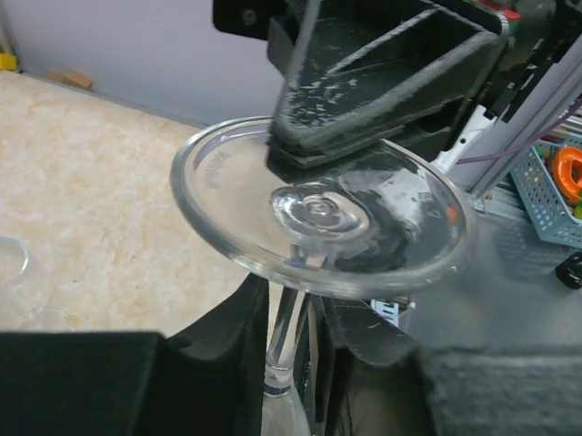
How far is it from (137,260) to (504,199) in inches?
29.71

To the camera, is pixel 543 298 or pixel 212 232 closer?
pixel 212 232

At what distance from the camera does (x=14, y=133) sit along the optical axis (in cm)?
67.8

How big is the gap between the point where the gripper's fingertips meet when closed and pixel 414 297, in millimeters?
552

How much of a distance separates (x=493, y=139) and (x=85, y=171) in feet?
2.418

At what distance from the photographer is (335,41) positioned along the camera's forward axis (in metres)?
0.135

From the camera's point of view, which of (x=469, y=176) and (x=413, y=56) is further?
(x=469, y=176)

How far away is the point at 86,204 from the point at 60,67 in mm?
396

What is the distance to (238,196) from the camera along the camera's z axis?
0.086 meters

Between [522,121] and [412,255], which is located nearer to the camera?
[412,255]

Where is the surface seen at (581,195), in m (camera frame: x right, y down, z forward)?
(0.608, -0.047, 0.808)

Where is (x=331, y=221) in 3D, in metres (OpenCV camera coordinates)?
(0.010, 0.001, 0.092)

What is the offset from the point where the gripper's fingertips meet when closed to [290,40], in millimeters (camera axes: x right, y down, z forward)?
(-1, -99, 26)

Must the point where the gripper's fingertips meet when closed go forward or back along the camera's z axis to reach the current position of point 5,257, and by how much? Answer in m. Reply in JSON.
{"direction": "forward", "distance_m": 0.216}

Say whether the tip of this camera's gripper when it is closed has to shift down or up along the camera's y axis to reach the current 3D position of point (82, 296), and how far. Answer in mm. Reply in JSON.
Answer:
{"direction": "down", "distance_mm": 88}

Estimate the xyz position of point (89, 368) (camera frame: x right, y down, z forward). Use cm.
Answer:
(-1.7, 1.2, 3.2)

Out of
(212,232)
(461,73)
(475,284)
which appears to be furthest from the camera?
(475,284)

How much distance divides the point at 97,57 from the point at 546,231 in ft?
3.199

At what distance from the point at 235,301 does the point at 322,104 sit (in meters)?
0.058

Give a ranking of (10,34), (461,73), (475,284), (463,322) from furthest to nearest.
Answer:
(10,34), (475,284), (463,322), (461,73)

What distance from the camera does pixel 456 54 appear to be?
0.119 metres

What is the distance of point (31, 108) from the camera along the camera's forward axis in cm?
72.2

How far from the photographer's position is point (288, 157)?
98 mm

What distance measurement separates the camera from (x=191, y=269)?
59.5cm

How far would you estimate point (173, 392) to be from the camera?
0.039 m

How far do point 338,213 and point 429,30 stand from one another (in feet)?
0.270

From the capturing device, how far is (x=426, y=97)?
119 millimetres
